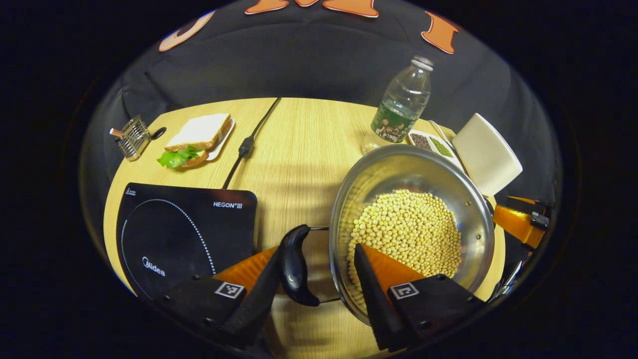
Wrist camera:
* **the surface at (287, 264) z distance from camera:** 11 cm
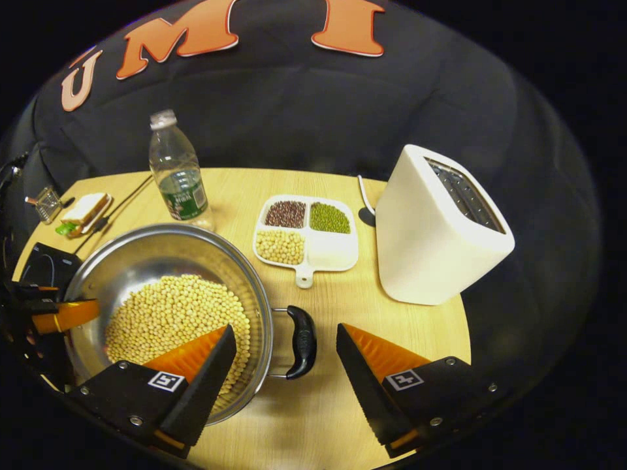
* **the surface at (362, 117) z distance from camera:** 49 cm
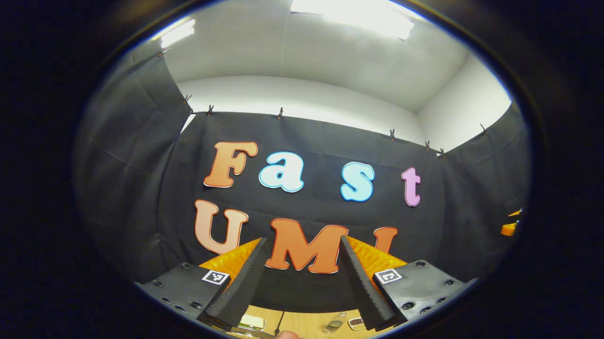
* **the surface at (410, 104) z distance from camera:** 158 cm
